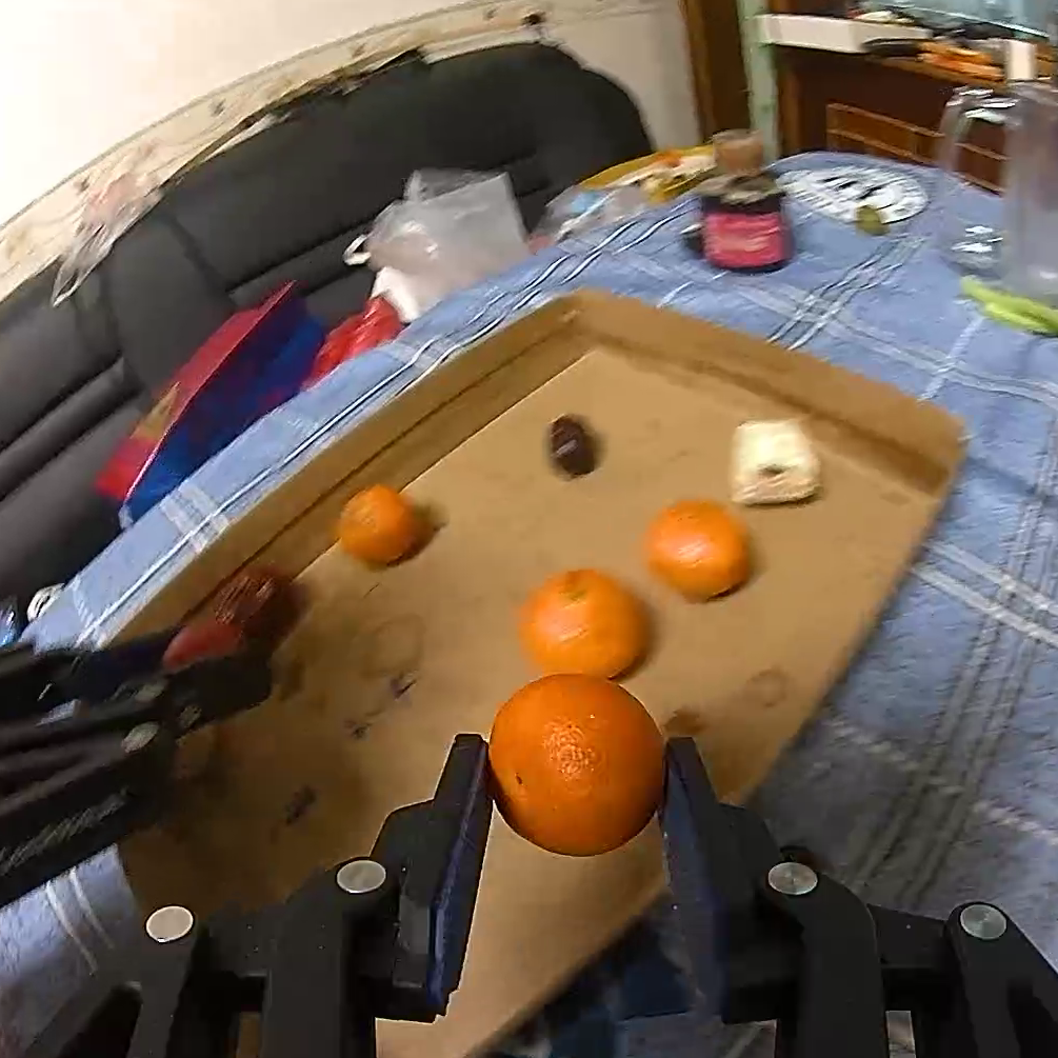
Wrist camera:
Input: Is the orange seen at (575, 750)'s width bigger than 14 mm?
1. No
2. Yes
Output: 2
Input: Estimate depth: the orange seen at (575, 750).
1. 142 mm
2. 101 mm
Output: 2
